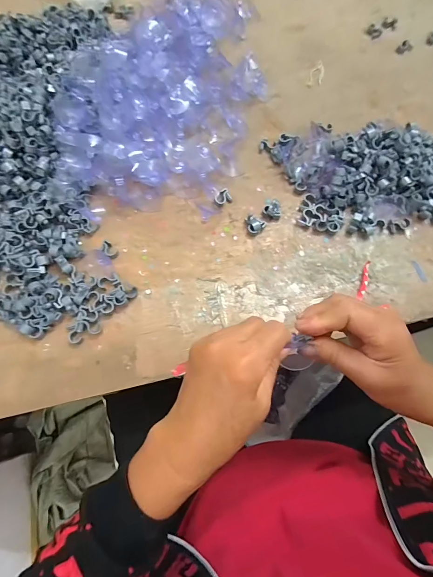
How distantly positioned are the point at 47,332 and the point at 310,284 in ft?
1.058

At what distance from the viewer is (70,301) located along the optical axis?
366mm

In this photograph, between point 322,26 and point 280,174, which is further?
point 322,26

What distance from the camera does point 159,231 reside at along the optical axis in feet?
1.364

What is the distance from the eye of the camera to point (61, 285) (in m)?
0.373

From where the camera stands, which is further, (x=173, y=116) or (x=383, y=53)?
(x=383, y=53)

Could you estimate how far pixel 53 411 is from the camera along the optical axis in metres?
0.866

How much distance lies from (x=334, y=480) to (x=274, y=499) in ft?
0.220

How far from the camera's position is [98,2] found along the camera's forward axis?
0.556 metres

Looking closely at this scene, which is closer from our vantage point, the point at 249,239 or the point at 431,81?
the point at 249,239

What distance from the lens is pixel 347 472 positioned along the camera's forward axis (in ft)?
1.101

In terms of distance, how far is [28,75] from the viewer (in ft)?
1.606

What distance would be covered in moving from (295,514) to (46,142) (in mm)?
540

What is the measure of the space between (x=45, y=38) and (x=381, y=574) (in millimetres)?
779

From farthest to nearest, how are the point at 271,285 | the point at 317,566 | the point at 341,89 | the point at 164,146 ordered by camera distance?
1. the point at 341,89
2. the point at 164,146
3. the point at 271,285
4. the point at 317,566

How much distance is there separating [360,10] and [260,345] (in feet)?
2.326

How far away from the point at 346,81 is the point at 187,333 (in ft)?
1.640

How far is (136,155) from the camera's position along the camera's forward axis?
15.26 inches

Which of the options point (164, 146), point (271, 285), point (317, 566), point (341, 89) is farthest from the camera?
point (341, 89)

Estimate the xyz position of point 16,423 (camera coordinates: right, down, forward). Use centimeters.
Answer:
(-65.8, 44.2, 101.2)

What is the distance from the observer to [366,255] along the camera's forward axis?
404 millimetres

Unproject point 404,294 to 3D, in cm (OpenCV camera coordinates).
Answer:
(23.4, 0.8, 38.3)

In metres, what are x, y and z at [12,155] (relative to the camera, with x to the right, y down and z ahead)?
(-0.279, -0.182, 0.421)
